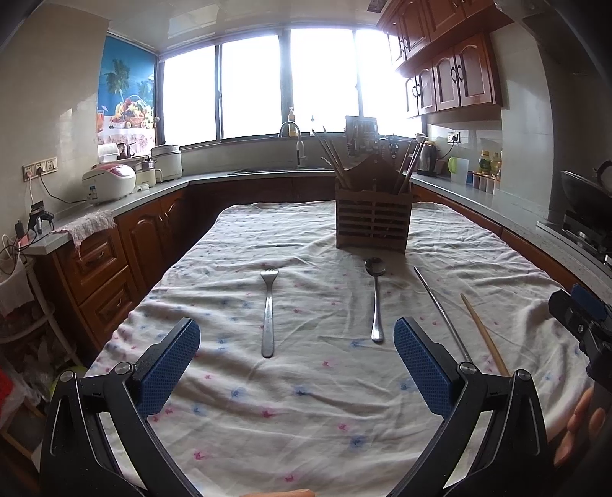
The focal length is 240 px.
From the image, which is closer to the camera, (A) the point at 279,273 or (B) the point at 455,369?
(B) the point at 455,369

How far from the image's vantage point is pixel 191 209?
152.8cm

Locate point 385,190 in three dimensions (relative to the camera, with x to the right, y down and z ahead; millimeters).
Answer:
(170, -114, 410)

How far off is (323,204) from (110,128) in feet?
6.065

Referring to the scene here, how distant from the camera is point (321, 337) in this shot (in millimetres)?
248

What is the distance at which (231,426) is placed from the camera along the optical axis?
148 millimetres

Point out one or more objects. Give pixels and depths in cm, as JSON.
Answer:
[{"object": "rice cooker", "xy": [109, 182], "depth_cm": 96.5}, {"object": "spoon", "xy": [376, 298], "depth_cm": 30.4}, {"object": "wooden chopstick", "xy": [483, 332], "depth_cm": 21.0}, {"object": "fork", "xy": [269, 311], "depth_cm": 29.2}, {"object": "wooden holder", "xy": [373, 219], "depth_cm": 42.6}, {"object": "cloth-covered counter", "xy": [306, 413], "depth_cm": 16.1}]

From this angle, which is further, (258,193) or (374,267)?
(258,193)

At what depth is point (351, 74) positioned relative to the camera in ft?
5.618

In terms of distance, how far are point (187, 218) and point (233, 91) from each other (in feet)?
4.506

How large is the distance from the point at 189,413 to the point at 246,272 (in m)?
0.255

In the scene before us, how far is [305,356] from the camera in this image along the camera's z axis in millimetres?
223

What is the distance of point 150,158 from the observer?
1562 millimetres

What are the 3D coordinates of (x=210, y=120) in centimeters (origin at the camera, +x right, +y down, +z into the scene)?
(-82.6, -128.3, 195.8)

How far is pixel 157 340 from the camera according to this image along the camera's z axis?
0.235m

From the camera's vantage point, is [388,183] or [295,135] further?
[295,135]

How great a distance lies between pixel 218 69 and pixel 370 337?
2.530 metres

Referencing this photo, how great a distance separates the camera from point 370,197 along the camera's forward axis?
0.413m
